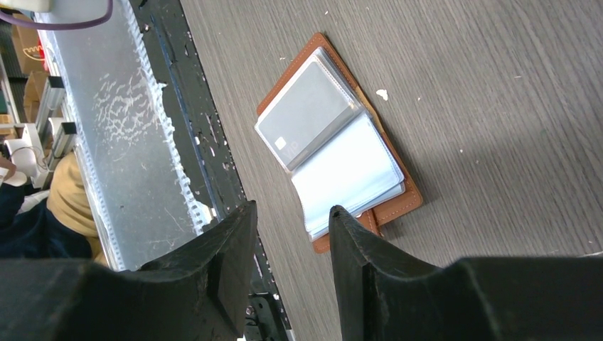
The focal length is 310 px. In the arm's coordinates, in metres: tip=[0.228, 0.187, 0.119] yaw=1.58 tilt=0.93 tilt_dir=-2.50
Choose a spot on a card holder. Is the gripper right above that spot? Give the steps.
Card holder: pixel (388, 211)
Spot straight below the gripper: (371, 182)
Error right in the picture ≈ 0.013 m
Error up in the picture ≈ -0.020 m
Picture right, in the arm's axes = (cos(yaw), sin(yaw)) = (cos(1.58), sin(1.58)) = (-0.009, 1.000)
Picture up, in the arm's axes = (-sin(yaw), cos(yaw)) = (-1.000, -0.009)
Move = error right × picture right + error up × picture up = 0.013 × (-0.009, 1.000) + (-0.020) × (-1.000, -0.009) = (0.020, 0.013) m
Target = tip + move = (0.228, 0.187) + (0.020, 0.013) = (0.248, 0.200) m
Distance to move = √(0.020² + 0.013²) = 0.024 m
Lined up (within 0.02 m)? 0.024 ≥ 0.02, so no
